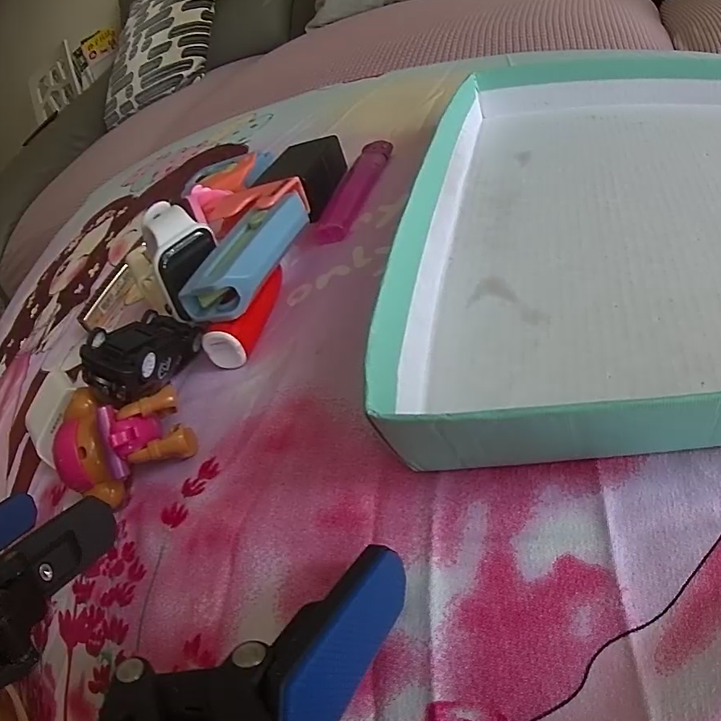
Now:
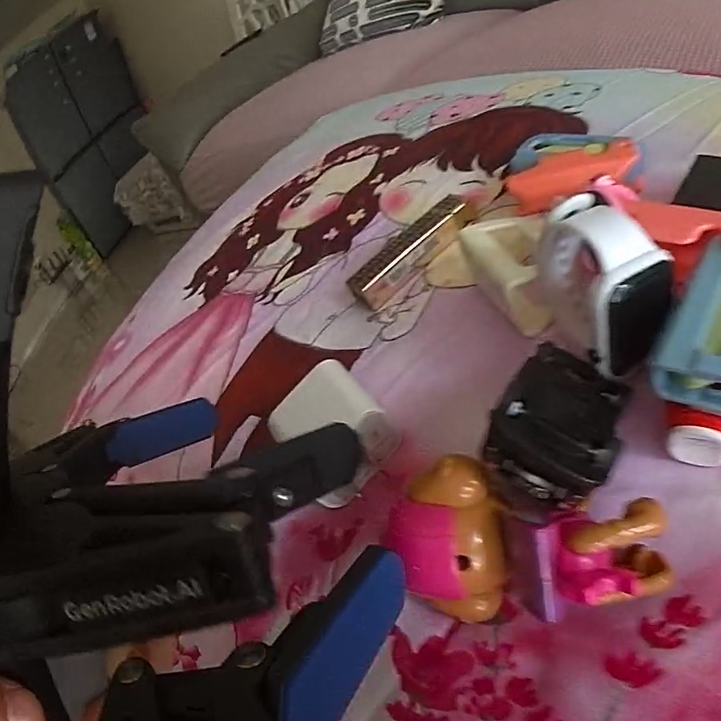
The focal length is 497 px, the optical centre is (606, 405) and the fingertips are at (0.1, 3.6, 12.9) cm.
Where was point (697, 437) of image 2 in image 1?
[214, 342]
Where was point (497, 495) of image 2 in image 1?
[95, 400]
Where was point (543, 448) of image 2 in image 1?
[105, 360]
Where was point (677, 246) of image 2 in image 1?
[228, 217]
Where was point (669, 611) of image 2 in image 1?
[201, 471]
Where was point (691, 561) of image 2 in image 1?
[219, 433]
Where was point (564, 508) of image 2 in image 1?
[118, 398]
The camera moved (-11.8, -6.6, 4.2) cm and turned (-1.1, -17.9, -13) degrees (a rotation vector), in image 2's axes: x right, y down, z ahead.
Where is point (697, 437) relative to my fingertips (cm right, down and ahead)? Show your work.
Match in image 1: (214, 342)
Lens distortion: too large to triangulate
Depth: about 14.5 cm
Right of the camera = (x - centre x) * depth / focal length = (697 - 606) * 14.5 / 497 = 2.7 cm
Down from the camera = (y - centre y) * depth / focal length = (437 - 405) * 14.5 / 497 = 0.9 cm
From the fingertips = (right, down, depth) - fingertips = (2.7, 0.9, 14.5) - (0.1, 3.6, 12.9) = (2.6, -2.7, 1.6) cm
Would the fingertips close on that exact spot? no
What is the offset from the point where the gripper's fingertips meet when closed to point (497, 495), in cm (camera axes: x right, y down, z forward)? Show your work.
Match in image 1: (95, 400)
Lens distortion: too large to triangulate
Depth: about 12.4 cm
Right of the camera = (x - centre x) * depth / focal length = (497 - 606) * 12.4 / 497 = -2.7 cm
Down from the camera = (y - centre y) * depth / focal length = (495 - 405) * 12.4 / 497 = 2.2 cm
From the fingertips = (right, down, depth) - fingertips = (-2.7, 2.2, 12.4) - (0.1, 3.6, 12.9) = (-2.8, -1.4, -0.5) cm
Would the fingertips close on that exact spot? maybe
